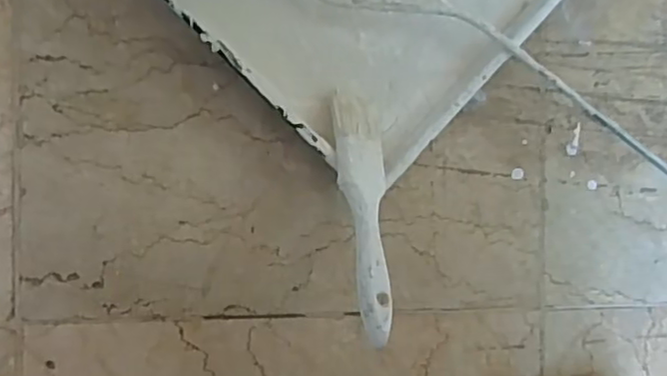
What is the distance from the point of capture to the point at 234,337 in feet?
1.602

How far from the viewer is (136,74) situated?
1.559ft

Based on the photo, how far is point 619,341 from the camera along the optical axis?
1.754 feet

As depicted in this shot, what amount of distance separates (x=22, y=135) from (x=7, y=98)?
0.092ft

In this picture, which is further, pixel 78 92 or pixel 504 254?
pixel 504 254

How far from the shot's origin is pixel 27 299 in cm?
46.4

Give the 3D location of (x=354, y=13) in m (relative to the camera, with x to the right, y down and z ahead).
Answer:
(0.016, -0.127, 0.471)

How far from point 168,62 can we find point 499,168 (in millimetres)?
270

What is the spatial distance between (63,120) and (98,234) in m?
0.086

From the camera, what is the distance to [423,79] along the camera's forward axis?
483 mm

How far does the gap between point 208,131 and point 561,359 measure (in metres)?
0.337

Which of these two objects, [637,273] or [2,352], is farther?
[637,273]

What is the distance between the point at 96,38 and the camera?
18.46 inches

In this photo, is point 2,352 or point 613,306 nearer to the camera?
point 2,352

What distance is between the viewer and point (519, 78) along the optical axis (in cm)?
51.4

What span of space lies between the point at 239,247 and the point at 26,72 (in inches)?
7.77

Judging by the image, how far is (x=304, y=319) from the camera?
1.626 ft

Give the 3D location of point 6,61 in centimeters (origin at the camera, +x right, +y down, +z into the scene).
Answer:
(-23.3, -9.0, 45.9)

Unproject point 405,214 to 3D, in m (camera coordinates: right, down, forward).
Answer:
(0.057, 0.021, 0.505)

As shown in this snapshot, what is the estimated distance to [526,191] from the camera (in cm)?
52.1

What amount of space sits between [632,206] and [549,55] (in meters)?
0.142
